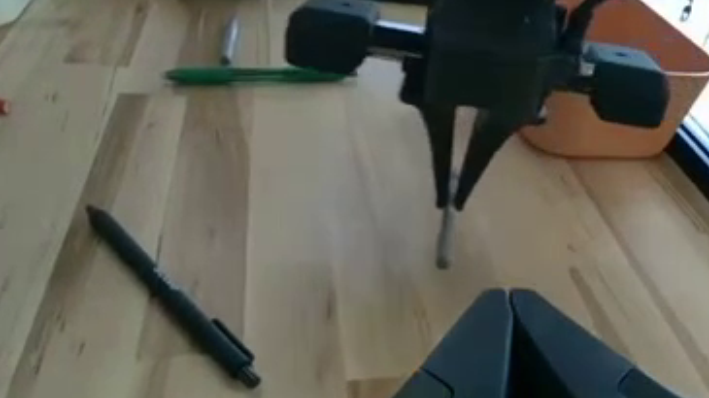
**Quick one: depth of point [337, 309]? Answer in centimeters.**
31.5 cm

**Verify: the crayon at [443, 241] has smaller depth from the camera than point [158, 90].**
yes

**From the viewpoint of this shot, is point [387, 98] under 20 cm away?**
no

